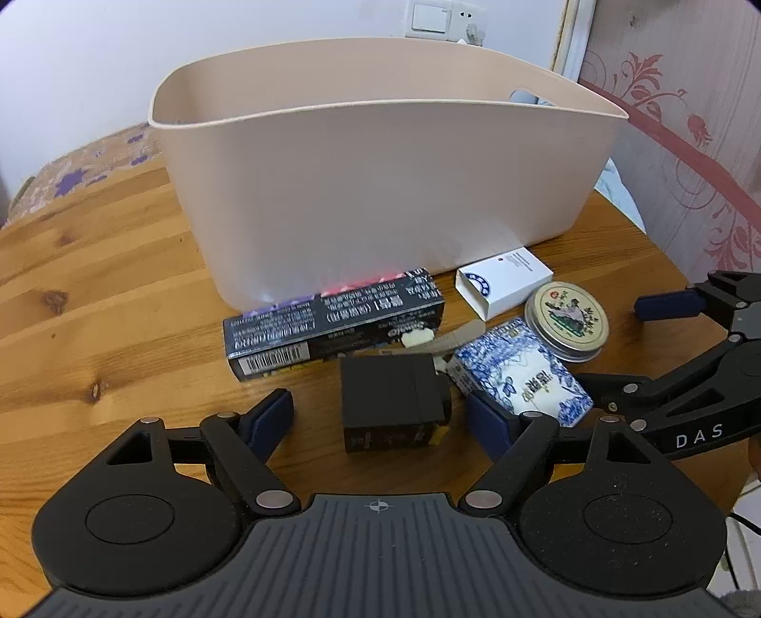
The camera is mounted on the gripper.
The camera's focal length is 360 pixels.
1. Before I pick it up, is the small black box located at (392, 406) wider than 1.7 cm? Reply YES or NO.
YES
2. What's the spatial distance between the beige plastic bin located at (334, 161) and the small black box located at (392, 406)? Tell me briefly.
Looks like 9.3 cm.
